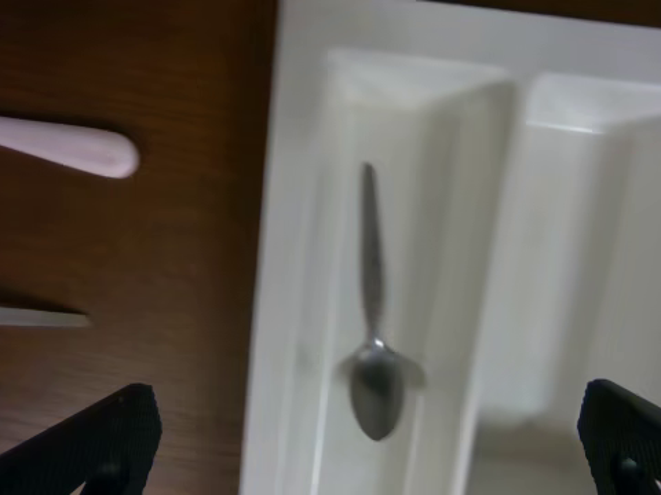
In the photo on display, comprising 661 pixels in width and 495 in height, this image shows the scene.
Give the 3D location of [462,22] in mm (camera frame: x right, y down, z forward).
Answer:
(49, -84, 162)

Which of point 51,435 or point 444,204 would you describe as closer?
point 51,435

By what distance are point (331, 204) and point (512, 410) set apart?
5.68 inches

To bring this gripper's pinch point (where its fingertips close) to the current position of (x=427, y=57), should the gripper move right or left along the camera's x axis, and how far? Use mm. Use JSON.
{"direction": "right", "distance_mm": 28}

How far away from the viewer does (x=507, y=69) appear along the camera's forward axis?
162 mm

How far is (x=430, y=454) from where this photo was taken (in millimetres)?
215

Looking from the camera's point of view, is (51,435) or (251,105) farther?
(251,105)

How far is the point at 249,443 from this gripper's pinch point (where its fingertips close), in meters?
0.12

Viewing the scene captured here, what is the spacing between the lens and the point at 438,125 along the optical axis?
21.0 cm

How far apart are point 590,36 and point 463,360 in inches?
6.04

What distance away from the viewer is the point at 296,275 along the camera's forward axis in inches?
7.40

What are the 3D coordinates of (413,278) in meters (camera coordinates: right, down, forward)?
(0.043, 0.016, 0.225)

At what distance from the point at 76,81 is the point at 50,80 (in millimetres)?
13

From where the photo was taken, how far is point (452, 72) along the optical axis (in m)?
0.17

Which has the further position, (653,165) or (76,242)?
(76,242)

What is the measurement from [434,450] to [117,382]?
0.569 ft

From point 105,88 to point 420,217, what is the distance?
0.17m

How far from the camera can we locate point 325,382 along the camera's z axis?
241mm

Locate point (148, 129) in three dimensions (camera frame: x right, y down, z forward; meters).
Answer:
(-0.090, -0.059, 0.231)

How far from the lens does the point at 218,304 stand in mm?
240

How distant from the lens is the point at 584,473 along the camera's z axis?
0.22m

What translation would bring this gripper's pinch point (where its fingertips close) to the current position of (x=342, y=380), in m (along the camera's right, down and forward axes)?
(-0.002, 0.037, 0.144)

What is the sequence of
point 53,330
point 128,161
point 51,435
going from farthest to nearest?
1. point 53,330
2. point 128,161
3. point 51,435

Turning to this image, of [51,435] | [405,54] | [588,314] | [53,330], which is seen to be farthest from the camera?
[53,330]

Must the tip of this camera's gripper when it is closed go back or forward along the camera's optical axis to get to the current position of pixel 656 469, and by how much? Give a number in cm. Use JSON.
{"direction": "back", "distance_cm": 2.7}

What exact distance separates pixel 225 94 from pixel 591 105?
0.553 ft

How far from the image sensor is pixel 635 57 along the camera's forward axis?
0.15m
